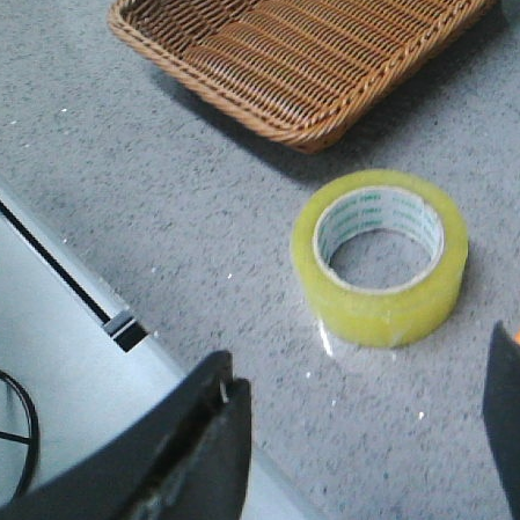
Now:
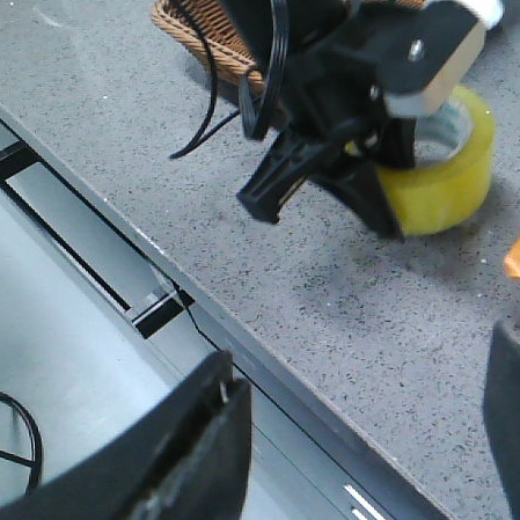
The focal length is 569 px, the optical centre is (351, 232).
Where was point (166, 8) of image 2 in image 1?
[124, 12]
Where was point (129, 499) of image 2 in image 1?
on the gripper
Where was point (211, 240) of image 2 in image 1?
[180, 293]
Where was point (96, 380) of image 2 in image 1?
[88, 356]
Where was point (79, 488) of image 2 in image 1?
on the gripper
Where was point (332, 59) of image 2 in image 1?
moved
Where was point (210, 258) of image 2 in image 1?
[178, 316]
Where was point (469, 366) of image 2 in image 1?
[459, 456]
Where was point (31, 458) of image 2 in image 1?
[26, 435]
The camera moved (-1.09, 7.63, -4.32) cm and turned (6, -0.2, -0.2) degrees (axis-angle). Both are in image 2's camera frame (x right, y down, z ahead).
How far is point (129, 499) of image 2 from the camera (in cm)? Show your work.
Same point in image 1: it moves with the camera, so can't triangulate
Depth ~ 6.6 cm
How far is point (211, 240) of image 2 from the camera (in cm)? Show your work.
Same point in image 1: (180, 293)
Lens distortion: small
Without the rotation = (180, 293) rotated by (-6, 0.2, 0.2) degrees = (179, 353)
Shift in y = 353 - 240 = 113 px
Pixels from centre = 353 - 232 = 121 px
Depth = (focal length * move down - pixels from centre * move ahead) / shift = (569 * 7.63 - 121 * (-4.32)) / 113 = (4341.47 - (-522.72)) / 113 = 4864.19 / 113 = 43.0 cm
